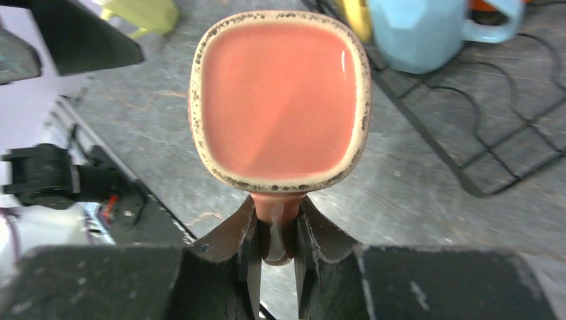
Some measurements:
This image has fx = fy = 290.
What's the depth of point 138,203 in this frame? Approximately 47.9 centimeters.
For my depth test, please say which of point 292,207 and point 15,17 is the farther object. Point 15,17.
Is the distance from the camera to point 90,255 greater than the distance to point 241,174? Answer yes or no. No.
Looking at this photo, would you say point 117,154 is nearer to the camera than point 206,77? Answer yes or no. No.
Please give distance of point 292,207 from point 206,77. Approximately 5.1 centimeters.
